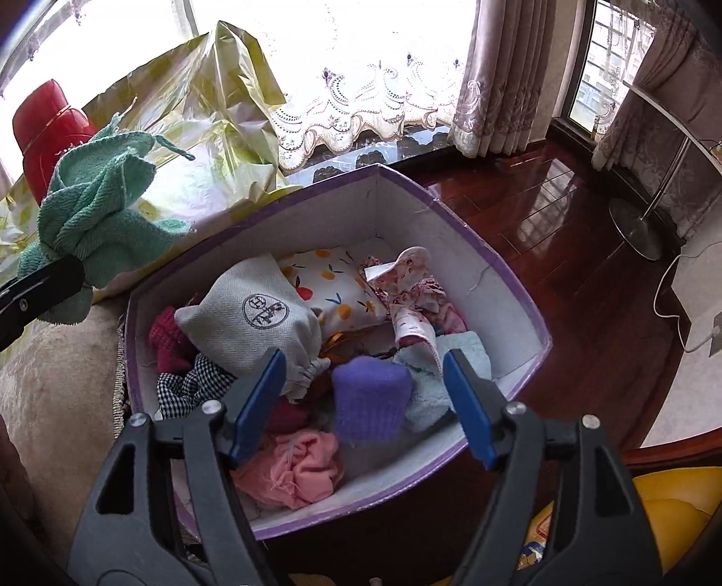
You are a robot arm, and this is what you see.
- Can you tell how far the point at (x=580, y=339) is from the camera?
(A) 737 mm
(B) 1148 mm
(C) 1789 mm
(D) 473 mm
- A
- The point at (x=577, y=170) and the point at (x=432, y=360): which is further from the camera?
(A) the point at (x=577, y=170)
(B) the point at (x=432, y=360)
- A
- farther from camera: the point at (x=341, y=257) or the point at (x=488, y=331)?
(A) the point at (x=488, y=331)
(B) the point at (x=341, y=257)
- B
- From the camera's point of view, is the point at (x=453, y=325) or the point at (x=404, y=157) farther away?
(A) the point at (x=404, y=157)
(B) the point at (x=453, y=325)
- A
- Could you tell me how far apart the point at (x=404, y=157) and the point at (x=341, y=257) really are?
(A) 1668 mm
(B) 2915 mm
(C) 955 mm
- C
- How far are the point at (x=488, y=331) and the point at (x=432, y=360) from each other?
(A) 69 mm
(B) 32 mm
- A
